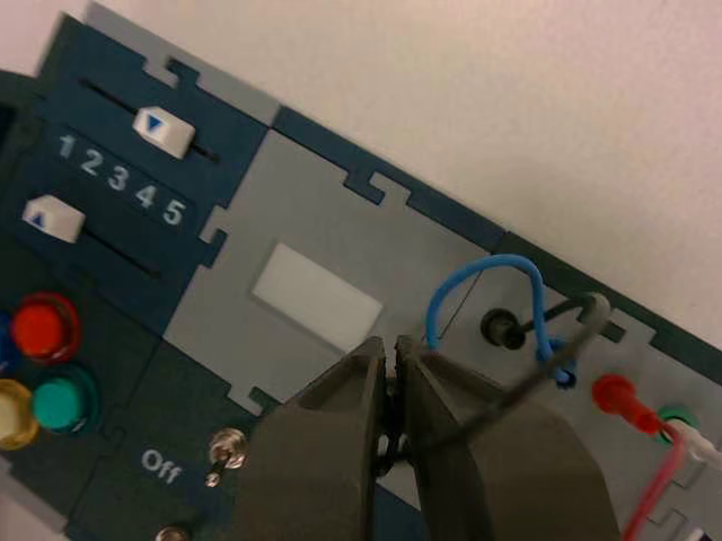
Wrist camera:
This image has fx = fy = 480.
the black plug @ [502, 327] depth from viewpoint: 0.170 m
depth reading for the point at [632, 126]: 0.244 m
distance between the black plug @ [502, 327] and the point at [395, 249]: 0.048 m
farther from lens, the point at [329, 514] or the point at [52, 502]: The point at [52, 502]
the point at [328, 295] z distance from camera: 0.189 m
